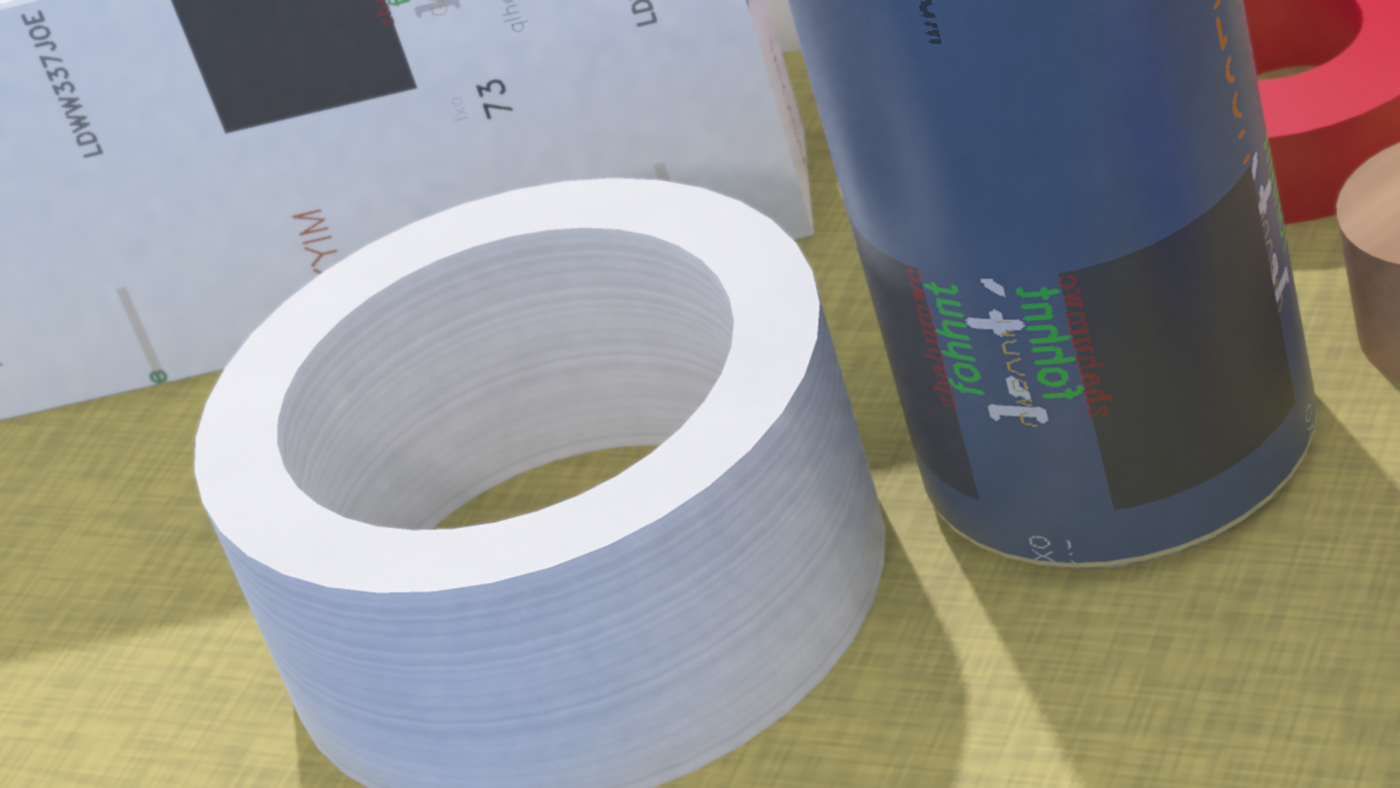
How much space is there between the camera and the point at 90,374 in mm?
643

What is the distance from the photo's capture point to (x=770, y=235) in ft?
1.79

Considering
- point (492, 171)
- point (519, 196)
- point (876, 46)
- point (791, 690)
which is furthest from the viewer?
point (492, 171)

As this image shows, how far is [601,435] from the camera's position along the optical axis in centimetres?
59.2

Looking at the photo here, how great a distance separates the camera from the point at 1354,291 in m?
0.55

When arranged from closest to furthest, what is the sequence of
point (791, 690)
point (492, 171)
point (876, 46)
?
point (876, 46), point (791, 690), point (492, 171)

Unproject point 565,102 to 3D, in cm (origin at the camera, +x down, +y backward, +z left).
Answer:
(-5.3, -60.9, 2.4)

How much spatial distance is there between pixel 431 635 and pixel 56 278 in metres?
0.16

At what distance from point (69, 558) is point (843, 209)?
0.16m

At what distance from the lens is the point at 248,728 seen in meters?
0.56

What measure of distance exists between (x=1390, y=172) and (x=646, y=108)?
5.37 inches

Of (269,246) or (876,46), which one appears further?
(269,246)

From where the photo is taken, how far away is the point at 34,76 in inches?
23.71

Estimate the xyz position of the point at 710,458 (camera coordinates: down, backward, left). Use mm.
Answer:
(10, -504, -2)

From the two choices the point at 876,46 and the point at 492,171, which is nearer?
the point at 876,46

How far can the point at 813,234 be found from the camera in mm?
628

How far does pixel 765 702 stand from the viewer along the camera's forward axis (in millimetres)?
524

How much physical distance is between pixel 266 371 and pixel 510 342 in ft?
0.15

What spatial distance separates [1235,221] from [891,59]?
0.06m

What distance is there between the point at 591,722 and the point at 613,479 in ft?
0.12

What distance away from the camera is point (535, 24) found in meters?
0.60

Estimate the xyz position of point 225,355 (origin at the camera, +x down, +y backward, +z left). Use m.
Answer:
(-0.007, -0.641, 0.091)
